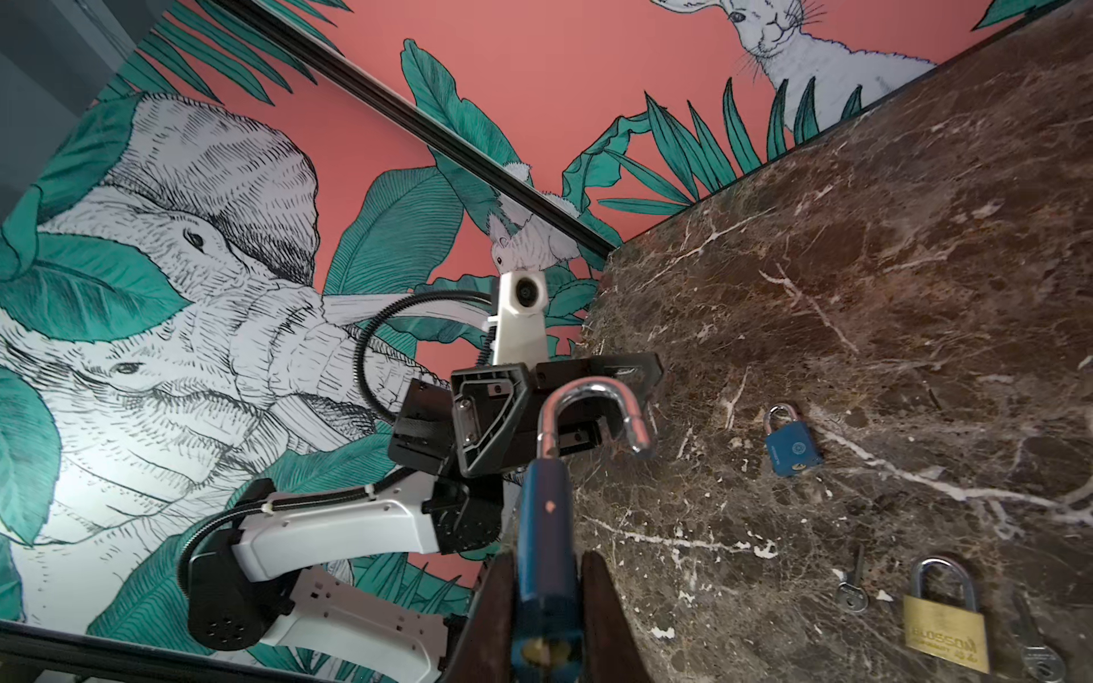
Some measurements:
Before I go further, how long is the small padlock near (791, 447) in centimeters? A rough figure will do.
7 centimeters
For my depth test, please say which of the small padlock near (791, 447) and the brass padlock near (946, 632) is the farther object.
the small padlock
